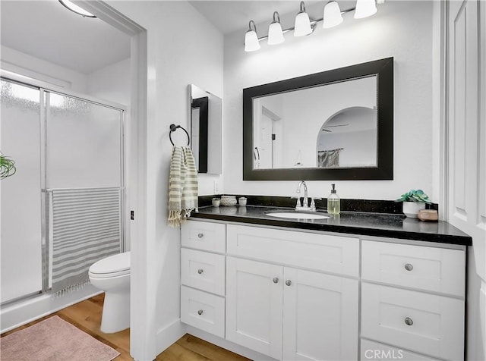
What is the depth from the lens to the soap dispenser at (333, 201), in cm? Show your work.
Edges: (333, 183), (333, 215)
Actual size parallel to the image plane ≈ 20.8 cm
Size in pixels = 215 − 183 = 32 px
Focal length ≈ 250 px
Distance = focal length × actual size / size in pixels = 250 × 20.8 / 32 = 162.5 cm
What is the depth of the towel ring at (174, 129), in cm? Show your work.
Edges: (173, 123), (173, 146)
Actual size parallel to the image plane ≈ 15.4 cm
Size in pixels = 146 − 123 = 23 px
Distance = focal length × actual size / size in pixels = 250 × 15.4 / 23 = 167.4 cm
